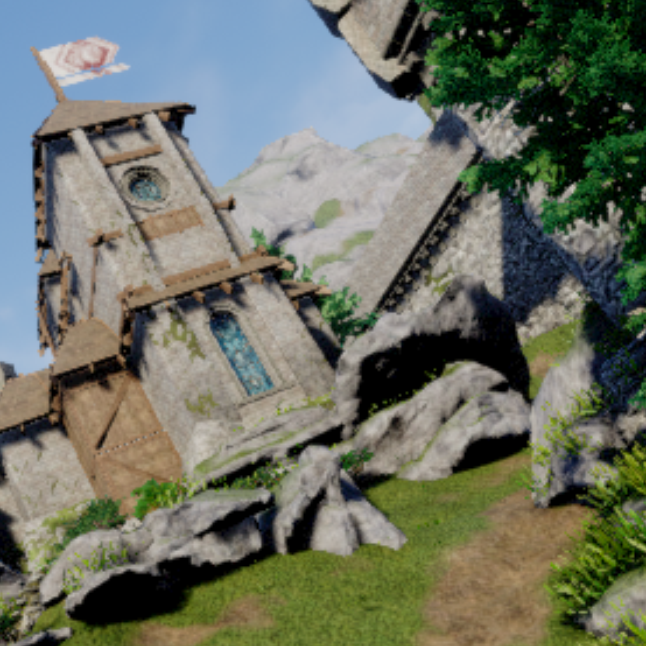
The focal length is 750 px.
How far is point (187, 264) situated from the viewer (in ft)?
98.2

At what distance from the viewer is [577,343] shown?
16971mm

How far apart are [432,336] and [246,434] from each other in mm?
6701

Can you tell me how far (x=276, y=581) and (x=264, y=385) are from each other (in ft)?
44.2

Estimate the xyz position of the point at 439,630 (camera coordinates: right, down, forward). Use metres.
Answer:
(2.00, 5.29, 12.59)

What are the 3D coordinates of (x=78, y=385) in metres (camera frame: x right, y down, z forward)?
(-9.74, 2.48, 28.63)

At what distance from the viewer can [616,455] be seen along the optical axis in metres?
13.5

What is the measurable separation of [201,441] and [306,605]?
11.8 m

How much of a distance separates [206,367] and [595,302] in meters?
14.3

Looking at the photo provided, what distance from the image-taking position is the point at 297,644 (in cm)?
1286

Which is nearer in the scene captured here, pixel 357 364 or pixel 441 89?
pixel 441 89

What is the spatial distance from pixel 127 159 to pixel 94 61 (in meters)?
10.0

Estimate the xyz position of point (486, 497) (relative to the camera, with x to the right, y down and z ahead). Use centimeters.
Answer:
(395, 439, 1884)

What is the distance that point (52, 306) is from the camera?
38.2m

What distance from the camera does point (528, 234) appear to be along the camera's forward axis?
34.3 m

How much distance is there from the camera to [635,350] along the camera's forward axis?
1454cm

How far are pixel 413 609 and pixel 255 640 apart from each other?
2974 mm

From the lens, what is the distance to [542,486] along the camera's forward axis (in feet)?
55.3

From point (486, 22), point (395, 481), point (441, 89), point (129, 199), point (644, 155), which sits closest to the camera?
point (644, 155)

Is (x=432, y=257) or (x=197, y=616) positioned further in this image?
(x=432, y=257)

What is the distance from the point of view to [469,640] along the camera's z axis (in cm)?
1216

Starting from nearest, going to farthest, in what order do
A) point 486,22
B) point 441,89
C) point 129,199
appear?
point 441,89 < point 486,22 < point 129,199
